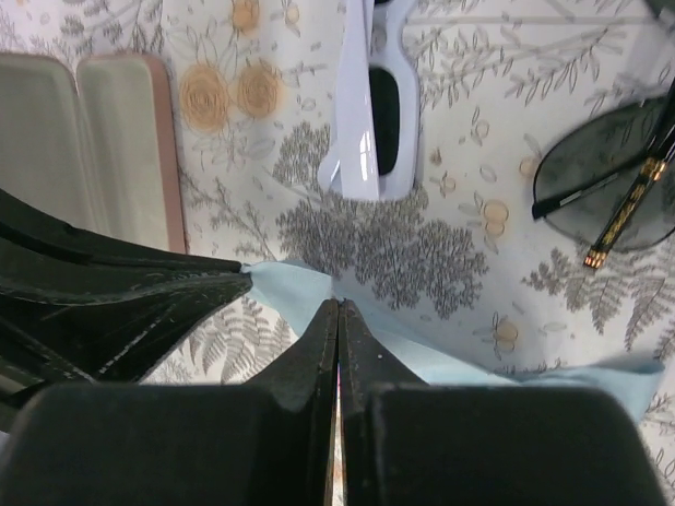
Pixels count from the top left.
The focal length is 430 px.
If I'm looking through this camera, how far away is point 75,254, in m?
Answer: 0.159
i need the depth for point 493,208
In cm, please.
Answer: 19.5
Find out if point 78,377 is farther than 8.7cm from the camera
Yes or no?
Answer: yes
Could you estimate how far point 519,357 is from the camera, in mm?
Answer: 210
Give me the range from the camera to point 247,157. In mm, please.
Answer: 252
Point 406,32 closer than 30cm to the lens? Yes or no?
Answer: yes
